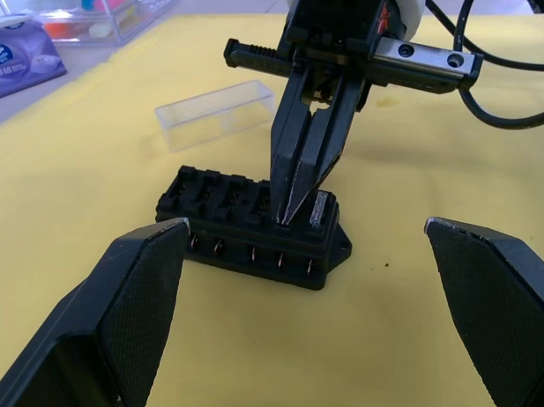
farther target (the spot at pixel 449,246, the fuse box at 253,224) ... fuse box at 253,224
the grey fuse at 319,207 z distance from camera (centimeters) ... 16.1
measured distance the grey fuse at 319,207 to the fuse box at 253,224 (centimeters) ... 3.2
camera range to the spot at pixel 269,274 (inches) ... 6.7
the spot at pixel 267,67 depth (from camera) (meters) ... 0.180
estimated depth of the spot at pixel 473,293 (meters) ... 0.079
